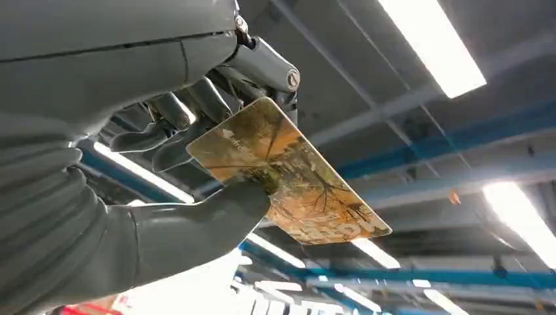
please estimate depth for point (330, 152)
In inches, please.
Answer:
It's 111.9 in away.
